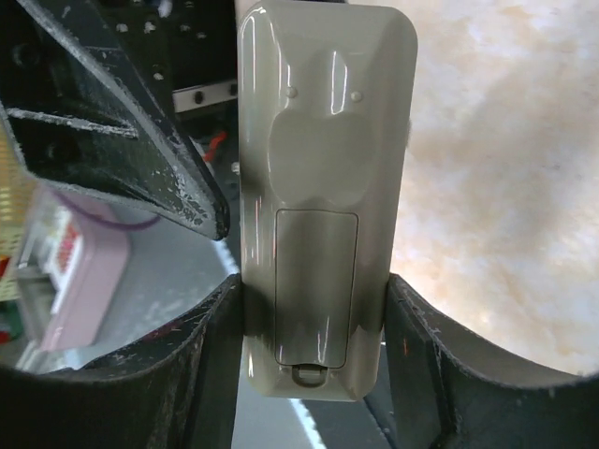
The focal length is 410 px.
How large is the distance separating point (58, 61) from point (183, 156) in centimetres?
5.8

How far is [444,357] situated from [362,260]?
5.0 cm

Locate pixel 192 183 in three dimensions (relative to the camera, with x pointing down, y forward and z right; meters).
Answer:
(-0.010, 0.105, -0.027)

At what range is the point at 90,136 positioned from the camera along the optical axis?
13.1 cm

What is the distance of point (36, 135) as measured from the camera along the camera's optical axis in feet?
0.445

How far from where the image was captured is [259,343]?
134 mm

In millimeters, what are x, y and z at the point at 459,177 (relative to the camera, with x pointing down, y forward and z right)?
(-31, 260, 105)

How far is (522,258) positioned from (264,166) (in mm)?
187

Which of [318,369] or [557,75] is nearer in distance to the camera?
[318,369]

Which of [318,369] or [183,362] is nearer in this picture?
[183,362]

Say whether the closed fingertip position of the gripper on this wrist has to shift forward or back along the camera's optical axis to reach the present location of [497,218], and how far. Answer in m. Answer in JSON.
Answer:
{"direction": "forward", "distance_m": 0.093}

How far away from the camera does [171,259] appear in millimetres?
465

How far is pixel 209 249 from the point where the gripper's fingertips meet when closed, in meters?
0.290

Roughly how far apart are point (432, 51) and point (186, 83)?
0.594 ft

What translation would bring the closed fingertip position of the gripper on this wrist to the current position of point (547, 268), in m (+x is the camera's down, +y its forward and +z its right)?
(0.004, 0.072, 0.135)

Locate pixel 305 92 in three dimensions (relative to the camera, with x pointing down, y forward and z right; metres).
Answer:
(-0.035, 0.107, 0.002)

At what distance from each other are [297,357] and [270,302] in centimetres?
2.1

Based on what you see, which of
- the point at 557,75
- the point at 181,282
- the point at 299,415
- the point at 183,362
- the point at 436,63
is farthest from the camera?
the point at 181,282

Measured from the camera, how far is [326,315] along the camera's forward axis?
0.127 m

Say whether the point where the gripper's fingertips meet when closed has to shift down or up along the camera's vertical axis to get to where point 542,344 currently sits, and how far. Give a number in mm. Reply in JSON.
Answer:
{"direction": "down", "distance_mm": 47}

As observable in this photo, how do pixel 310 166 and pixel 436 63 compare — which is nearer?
pixel 310 166

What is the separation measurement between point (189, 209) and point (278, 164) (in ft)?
0.088

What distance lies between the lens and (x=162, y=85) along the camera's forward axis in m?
0.164

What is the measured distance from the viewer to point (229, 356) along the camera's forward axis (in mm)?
101

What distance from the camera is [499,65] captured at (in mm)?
248

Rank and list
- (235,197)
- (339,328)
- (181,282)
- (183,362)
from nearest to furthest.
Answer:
(183,362) → (339,328) → (235,197) → (181,282)

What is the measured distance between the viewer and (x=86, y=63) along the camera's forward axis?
0.105m
